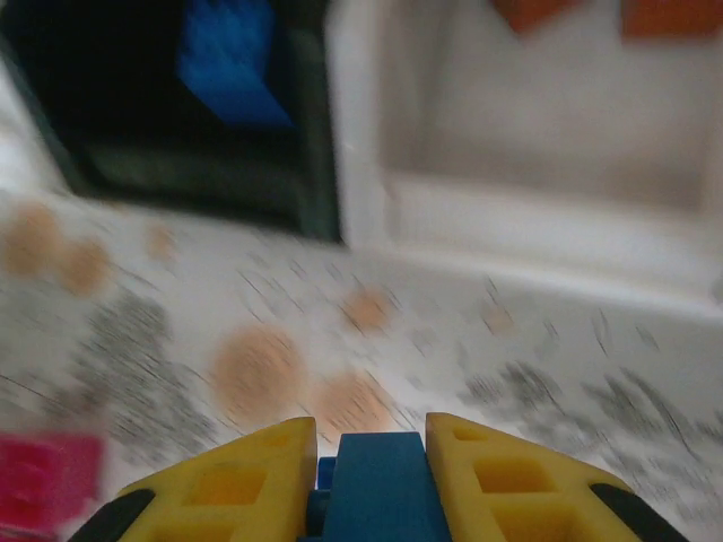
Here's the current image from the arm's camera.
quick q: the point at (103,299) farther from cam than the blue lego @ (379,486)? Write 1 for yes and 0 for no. 1
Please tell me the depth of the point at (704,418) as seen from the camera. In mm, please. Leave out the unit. 137
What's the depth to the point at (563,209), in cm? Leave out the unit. 11.5
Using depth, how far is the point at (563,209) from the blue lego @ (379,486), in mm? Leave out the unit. 82
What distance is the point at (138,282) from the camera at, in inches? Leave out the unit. 7.9
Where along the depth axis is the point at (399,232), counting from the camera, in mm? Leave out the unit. 135
